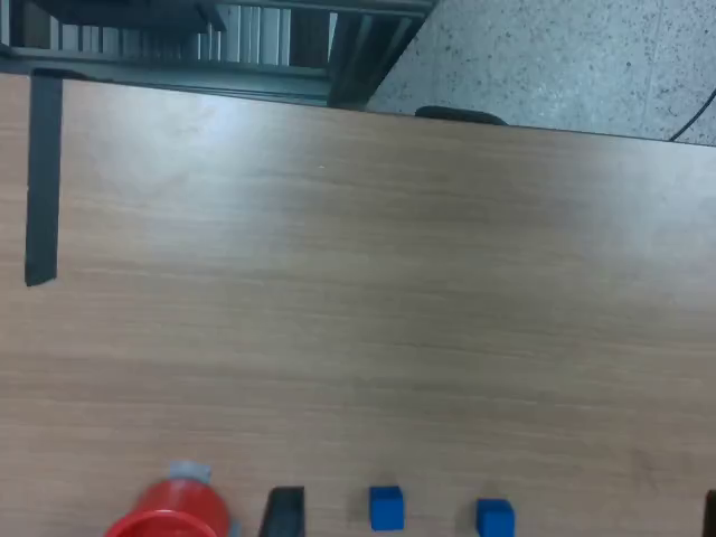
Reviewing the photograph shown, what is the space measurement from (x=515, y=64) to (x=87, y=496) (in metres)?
0.991

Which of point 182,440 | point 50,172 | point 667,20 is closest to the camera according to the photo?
point 50,172

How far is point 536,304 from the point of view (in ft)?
1.843

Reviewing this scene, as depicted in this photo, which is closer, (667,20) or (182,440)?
(182,440)

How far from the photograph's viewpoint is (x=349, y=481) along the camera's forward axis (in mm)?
566

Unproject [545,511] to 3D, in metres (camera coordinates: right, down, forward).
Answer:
(0.159, 0.204, 0.583)

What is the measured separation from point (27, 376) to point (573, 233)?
1.462ft

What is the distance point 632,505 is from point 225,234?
1.349 ft

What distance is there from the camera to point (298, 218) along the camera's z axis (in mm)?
537

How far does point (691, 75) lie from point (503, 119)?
349 mm

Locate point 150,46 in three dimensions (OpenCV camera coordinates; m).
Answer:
(-0.308, -0.334, 1.028)

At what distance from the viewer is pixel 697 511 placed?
1.951 ft

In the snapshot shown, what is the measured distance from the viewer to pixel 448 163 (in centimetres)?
54.2

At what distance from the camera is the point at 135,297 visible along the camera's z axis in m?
0.534

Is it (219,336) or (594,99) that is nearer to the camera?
(219,336)

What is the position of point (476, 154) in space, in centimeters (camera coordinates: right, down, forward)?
(9.4, -9.2, 54.3)

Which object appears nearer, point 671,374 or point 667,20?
point 671,374

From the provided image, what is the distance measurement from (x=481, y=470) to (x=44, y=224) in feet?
1.310

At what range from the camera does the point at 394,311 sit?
0.553m

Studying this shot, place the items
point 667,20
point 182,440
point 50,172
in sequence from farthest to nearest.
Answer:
1. point 667,20
2. point 182,440
3. point 50,172

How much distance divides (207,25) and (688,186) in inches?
24.35

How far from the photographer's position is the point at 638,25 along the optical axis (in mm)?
1222

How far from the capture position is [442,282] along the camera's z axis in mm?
553
